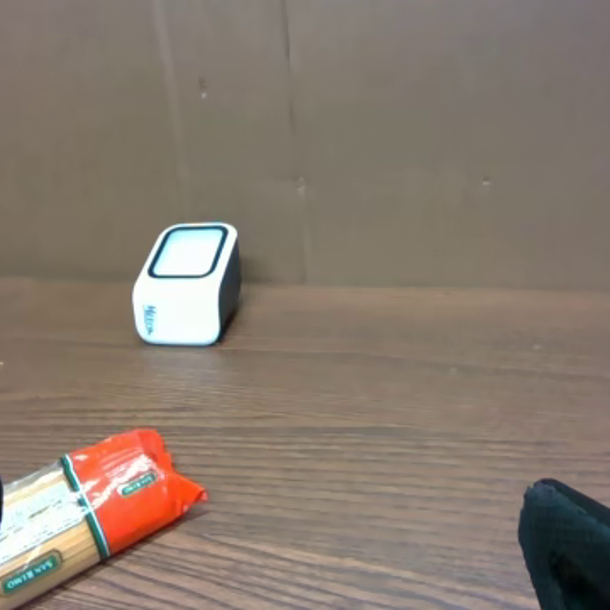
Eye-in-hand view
> If this image is rotated 90 degrees counterclockwise, would the white barcode scanner end up below or above the gripper? Return JSON.
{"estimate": "below"}
> Is there more horizontal room between the white barcode scanner and the left edge of the photo than between it and the right edge? Return JSON.
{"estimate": "no"}
> If someone blew on the spaghetti bag at pixel (109, 493) from the side facing away from the middle of the photo, which way would it drift in the image, right or left? Return JSON.
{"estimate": "right"}
